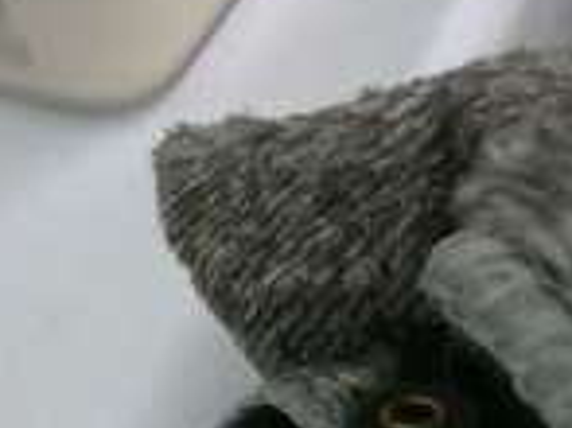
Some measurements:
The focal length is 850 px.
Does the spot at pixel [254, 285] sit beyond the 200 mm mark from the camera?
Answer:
No
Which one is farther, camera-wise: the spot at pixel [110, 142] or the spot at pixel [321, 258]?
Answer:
The spot at pixel [110, 142]
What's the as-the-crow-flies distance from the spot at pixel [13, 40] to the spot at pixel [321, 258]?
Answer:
About 230 mm
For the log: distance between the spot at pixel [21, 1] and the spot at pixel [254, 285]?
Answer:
About 206 mm
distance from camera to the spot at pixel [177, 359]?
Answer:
About 281 mm
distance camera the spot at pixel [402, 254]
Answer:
About 109 mm
